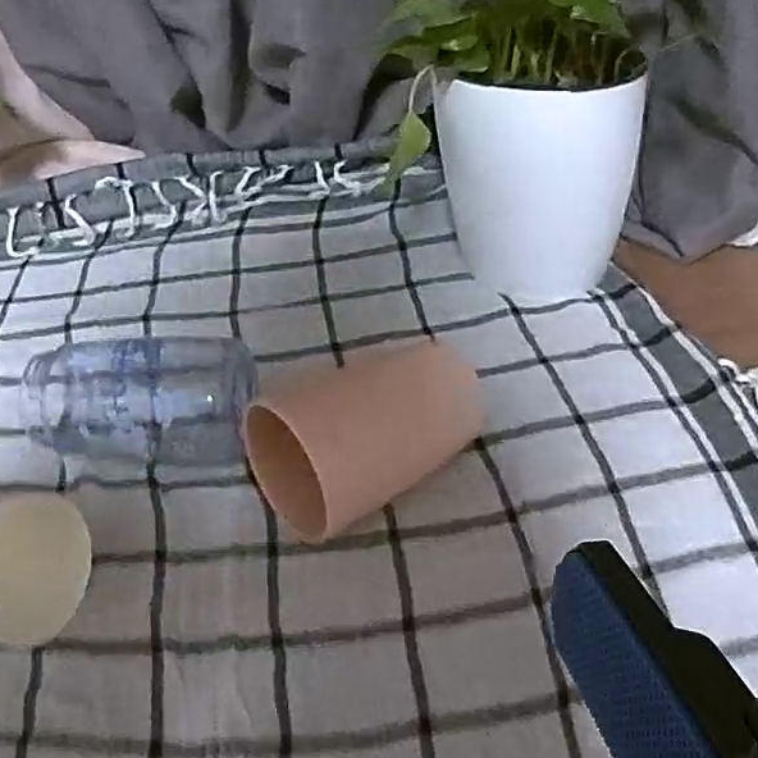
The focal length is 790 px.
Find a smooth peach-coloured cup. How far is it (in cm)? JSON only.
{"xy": [333, 443], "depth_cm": 34.5}
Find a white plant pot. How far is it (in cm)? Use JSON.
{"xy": [539, 165], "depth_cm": 44.1}
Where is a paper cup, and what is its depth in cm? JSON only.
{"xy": [35, 547], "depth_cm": 34.0}
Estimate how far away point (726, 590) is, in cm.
30.9
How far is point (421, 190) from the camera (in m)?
0.63
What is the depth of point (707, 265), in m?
0.52
